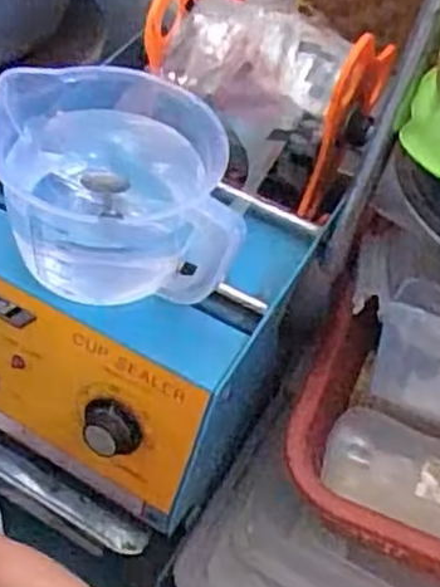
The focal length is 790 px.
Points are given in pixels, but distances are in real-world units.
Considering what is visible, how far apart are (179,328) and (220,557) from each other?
17.4cm

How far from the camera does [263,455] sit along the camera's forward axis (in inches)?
20.75

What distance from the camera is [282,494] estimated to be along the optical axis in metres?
0.52

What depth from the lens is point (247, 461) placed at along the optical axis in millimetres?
526

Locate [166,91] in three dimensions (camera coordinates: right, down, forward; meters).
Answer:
(-0.030, -0.112, 0.430)

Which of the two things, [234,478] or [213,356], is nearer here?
[213,356]

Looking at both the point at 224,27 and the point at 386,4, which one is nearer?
the point at 224,27

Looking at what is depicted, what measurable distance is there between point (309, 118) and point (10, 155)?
0.710 ft

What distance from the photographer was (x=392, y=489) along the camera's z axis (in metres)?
0.48

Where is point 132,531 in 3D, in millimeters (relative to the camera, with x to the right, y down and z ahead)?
(-62, 168, 559)

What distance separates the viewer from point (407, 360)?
1.550ft

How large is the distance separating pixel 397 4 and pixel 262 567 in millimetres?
500

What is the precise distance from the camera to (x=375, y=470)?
0.48m

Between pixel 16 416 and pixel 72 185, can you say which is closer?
pixel 72 185

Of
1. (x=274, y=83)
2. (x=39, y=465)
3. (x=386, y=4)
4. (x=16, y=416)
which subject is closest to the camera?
(x=16, y=416)

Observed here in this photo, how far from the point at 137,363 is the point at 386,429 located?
175 millimetres

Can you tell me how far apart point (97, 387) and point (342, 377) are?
6.76 inches

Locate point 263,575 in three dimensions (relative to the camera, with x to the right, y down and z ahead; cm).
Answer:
(2.7, 17.7, 50.5)

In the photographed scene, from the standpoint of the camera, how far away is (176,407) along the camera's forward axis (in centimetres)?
41.7

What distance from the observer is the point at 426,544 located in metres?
0.44

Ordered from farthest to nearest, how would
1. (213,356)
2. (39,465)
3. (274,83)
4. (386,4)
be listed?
(386,4)
(39,465)
(274,83)
(213,356)

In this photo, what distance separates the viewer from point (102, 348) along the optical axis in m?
0.42

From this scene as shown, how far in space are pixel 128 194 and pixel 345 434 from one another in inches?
7.79
